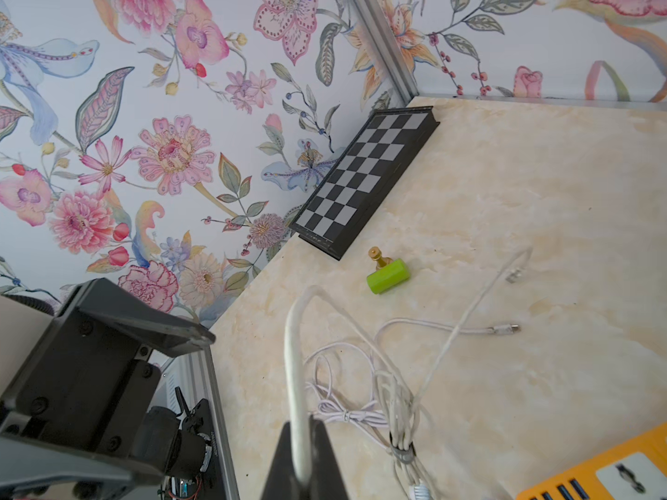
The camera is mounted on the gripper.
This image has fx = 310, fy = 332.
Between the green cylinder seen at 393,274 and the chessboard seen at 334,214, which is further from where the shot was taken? the chessboard
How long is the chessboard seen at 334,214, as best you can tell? 32.0 cm
